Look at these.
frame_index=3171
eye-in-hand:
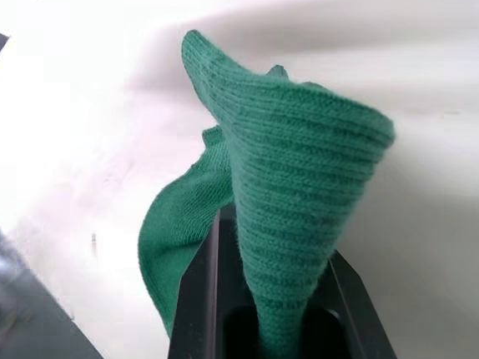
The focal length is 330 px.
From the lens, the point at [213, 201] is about 11.3 centimetres away.
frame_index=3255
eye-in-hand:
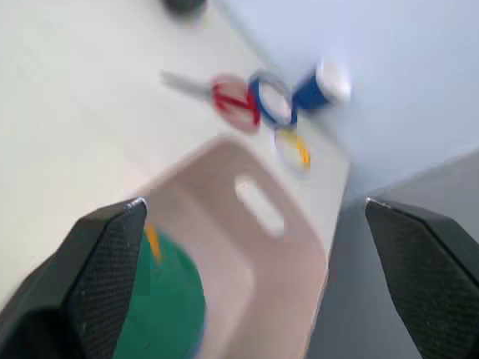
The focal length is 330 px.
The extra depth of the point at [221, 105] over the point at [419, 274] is 39.6 centimetres.
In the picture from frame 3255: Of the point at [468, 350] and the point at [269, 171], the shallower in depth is the point at [468, 350].
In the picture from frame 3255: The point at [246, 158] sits 29.5 centimetres from the camera.
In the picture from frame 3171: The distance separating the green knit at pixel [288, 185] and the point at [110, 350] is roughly 17.1 centimetres.
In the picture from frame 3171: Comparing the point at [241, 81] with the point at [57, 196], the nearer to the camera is the point at [241, 81].
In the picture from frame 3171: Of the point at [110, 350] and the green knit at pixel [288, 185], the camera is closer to the green knit at pixel [288, 185].
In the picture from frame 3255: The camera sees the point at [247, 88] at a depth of 54.4 centimetres.
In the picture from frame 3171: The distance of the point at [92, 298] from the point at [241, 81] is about 19.0 centimetres.
